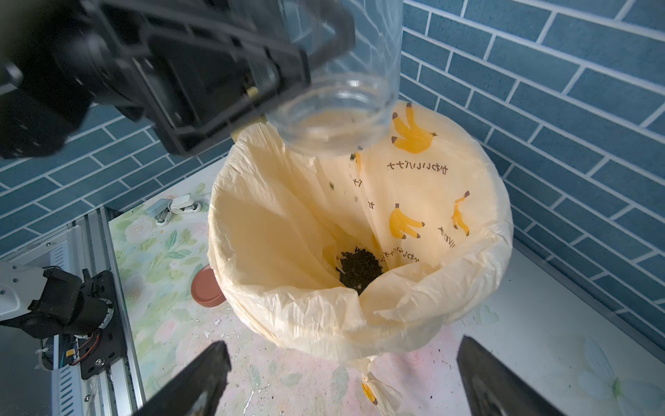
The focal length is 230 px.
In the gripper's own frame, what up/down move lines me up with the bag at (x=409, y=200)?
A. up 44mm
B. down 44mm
B
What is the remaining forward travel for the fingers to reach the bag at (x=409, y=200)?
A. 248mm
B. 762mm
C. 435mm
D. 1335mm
A
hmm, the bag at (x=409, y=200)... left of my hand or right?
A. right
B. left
A
